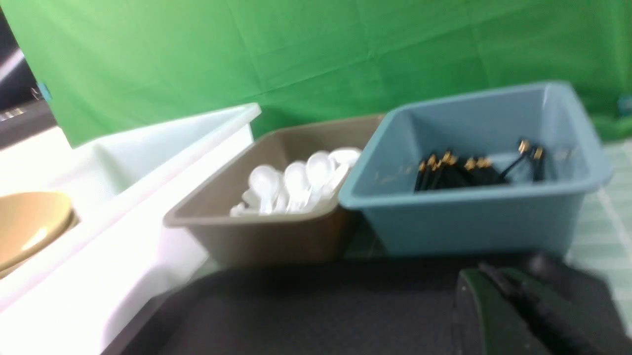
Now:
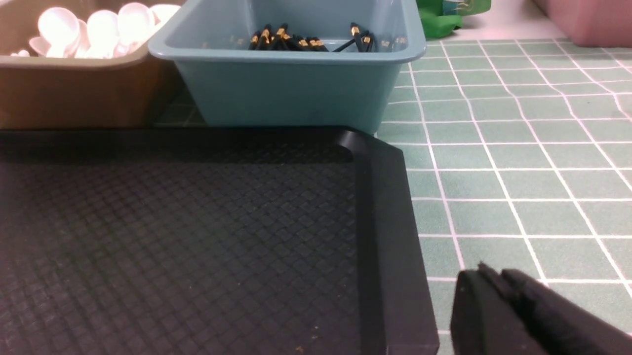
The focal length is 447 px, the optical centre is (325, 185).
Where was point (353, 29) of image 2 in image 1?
[522, 145]
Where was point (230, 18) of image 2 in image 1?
[399, 153]
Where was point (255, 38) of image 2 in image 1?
[422, 166]
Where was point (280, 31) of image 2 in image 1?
[446, 156]
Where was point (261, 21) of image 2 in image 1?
[426, 147]
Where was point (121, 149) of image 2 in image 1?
[320, 283]
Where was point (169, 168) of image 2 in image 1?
[361, 300]
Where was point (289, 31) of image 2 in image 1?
[454, 153]
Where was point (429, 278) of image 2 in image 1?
out of view
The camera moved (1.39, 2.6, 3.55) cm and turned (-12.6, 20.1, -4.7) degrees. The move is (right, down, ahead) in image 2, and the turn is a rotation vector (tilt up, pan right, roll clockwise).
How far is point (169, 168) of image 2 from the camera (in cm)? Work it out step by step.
Same point in image 1: (361, 300)
Lens distortion: small
Corrected for the turn = (361, 300) rotated by (12.6, -20.1, 4.7) degrees = (196, 197)
Parallax in y = 197 - 168 = 29 px
Pixels from centre = 197 - 185 = 12 px
Depth = (focal length * move down - pixels from centre * move ahead) / parallax = (447 * 2.6 - 12 * 3.55) / 29 = (1162.2 - 42.6) / 29 = 1119.6 / 29 = 38.6 cm
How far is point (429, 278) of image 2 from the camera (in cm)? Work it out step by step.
Same point in image 1: out of view, so can't triangulate
Depth ~ 29.3 cm
